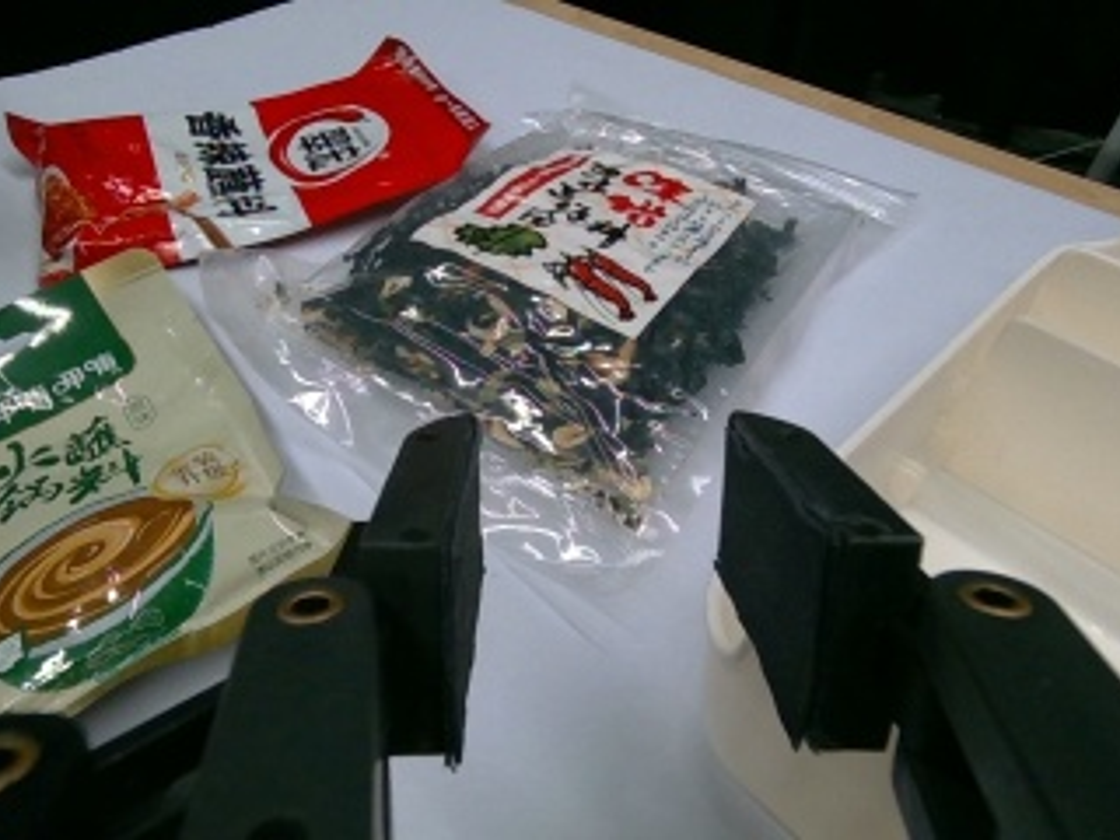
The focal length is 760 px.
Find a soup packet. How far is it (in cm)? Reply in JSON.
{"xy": [57, 526], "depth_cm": 21.9}
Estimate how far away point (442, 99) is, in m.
0.409
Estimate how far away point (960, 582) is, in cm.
7.0
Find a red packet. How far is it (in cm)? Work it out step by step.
Location: (180, 183)
Opposite edges: (40, 199), (472, 114)
Apparent size = sqrt((472 - 40)^2 + (199 - 114)^2) = 440 px
Physical size: about 20.4 cm
Depth = focal length * physical size / apparent size = 760 * 20.4 / 440 = 35.2 cm
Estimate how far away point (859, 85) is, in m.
1.943
